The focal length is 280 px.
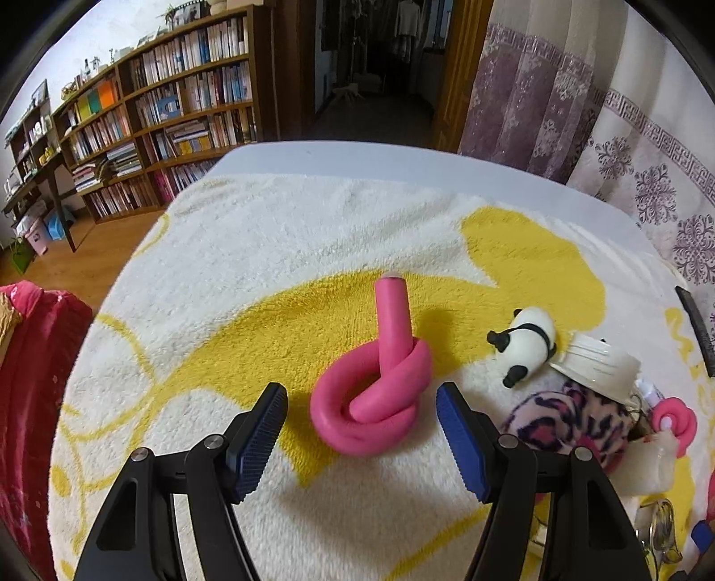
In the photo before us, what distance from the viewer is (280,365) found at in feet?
0.440

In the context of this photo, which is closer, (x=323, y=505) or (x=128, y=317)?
(x=323, y=505)

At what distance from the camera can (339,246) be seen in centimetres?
18.8

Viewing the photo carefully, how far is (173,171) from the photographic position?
116.1 centimetres

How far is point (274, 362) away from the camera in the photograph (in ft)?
0.441

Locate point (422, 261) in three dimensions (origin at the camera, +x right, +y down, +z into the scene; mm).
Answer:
(42, -36, 185)

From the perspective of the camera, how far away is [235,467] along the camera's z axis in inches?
2.58

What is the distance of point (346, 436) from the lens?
3.92 inches

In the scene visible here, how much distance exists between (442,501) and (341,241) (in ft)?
0.568

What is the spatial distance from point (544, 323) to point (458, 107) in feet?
3.757

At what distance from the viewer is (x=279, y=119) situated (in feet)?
3.789

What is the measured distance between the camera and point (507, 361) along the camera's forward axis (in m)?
0.126

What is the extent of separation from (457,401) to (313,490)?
7.2 centimetres

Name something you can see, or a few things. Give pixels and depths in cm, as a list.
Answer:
- knotted pink foam roller [378, 393]: 10.9 cm
- panda toy [525, 344]: 12.3 cm

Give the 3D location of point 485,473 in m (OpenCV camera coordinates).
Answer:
(0.036, 0.046, 0.064)

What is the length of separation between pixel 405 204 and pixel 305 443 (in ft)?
0.674

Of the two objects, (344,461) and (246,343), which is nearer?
(344,461)

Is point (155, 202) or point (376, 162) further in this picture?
point (155, 202)
